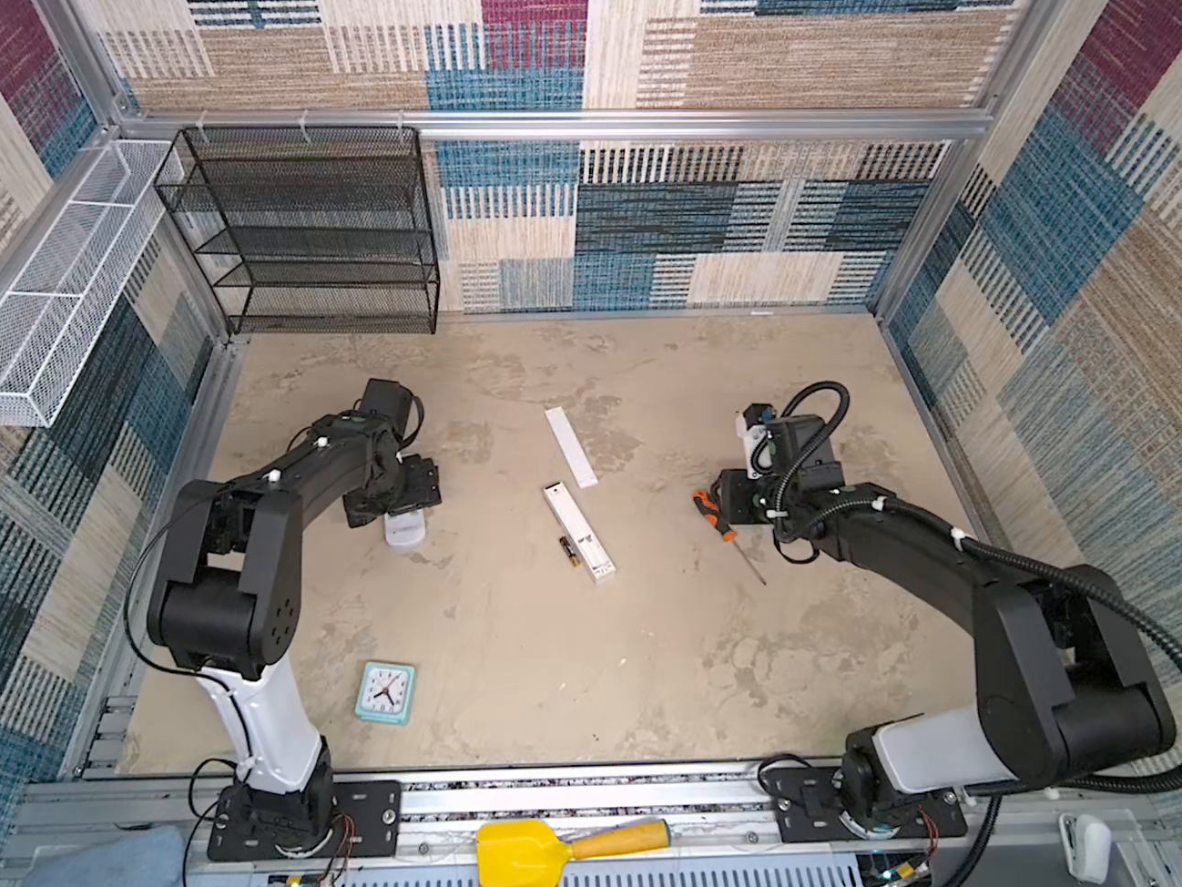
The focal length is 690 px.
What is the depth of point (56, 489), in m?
0.829
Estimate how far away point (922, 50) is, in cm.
93.0
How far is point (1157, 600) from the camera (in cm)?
74.2
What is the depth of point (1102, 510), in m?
0.812
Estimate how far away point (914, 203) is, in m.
1.126
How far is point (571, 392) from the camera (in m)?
1.131
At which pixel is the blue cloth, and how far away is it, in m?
(108, 870), 0.685 m
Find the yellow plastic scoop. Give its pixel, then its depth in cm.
(519, 862), 71.2 cm
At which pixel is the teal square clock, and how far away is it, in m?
(385, 688), 0.814 m
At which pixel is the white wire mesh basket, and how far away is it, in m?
(16, 373), 0.709 m
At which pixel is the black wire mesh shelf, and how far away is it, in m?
(295, 229), 1.129 m
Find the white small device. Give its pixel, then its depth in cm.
(1087, 842), 70.4 cm
